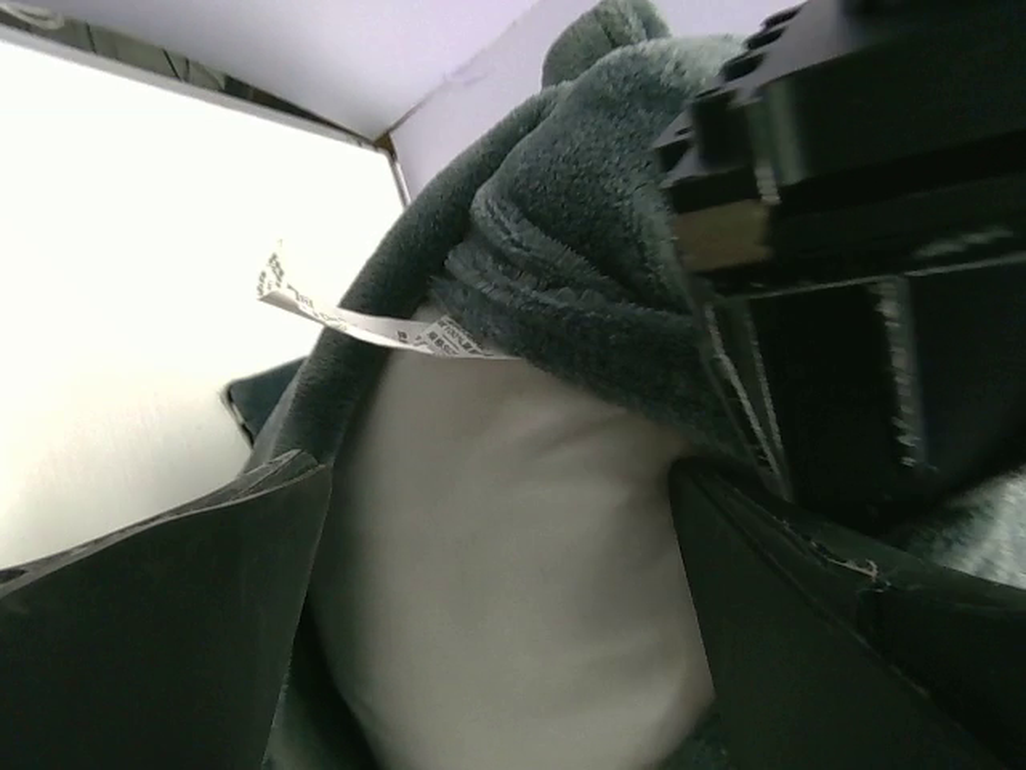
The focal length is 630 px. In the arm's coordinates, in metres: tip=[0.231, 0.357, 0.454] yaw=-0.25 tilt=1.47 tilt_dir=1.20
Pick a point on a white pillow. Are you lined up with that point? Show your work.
White pillow: at (513, 578)
Where the gripper would land if it went straight down: (446, 495)
Offset right in the image ≈ 0.014 m
Offset up in the image ≈ -0.020 m
Image right, in the arm's axes = (cos(yaw), sin(yaw)) = (cos(-0.25), sin(-0.25)) = (0.969, -0.247)
Image up, in the arm's axes = (-sin(yaw), cos(yaw)) = (0.247, 0.969)
Move = offset right × image right + offset up × image up = 0.014 × (0.969, -0.247) + (-0.020) × (0.247, 0.969) = (0.009, -0.023) m
Target = tip + move = (0.231, 0.357) + (0.009, -0.023) = (0.240, 0.334) m
Distance to move = √(0.009² + (-0.023)²) = 0.025 m
Lined up (within 0.02 m)? 0.025 ≥ 0.02, so no
